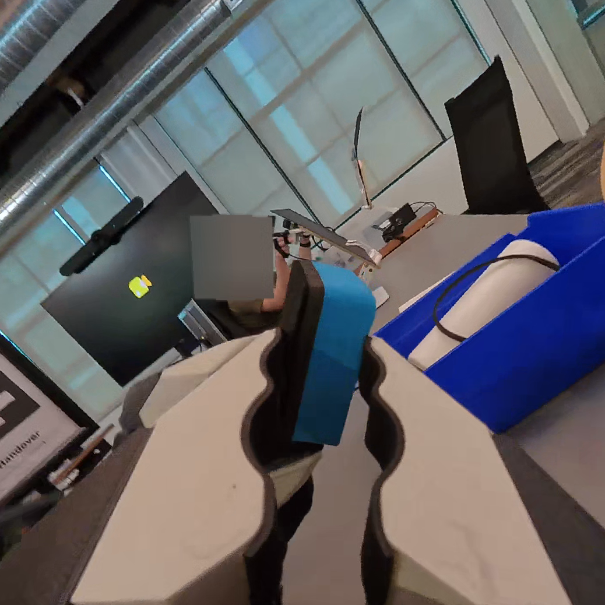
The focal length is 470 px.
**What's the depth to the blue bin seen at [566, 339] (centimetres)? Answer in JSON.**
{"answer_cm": 39.7}

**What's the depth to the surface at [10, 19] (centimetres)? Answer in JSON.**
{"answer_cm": 304.1}

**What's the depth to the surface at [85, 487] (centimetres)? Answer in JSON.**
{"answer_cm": 7.8}

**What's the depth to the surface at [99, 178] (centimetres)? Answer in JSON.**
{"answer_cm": 534.7}

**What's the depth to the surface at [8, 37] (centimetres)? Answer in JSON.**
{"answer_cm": 306.8}

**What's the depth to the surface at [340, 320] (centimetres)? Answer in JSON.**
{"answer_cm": 13.1}

